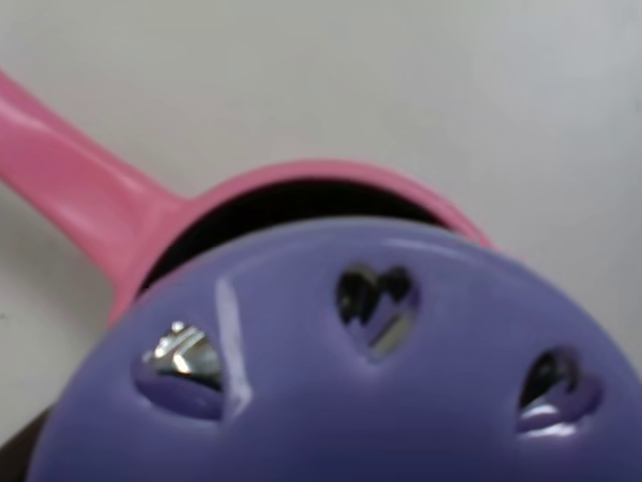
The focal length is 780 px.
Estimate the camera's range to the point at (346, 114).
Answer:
8 inches
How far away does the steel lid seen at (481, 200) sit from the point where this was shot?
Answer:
No steel lid in view, so I can't say.
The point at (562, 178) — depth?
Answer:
8 inches
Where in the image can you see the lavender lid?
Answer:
(366, 407)
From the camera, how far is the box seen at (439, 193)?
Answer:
I can't find the box in this picture.
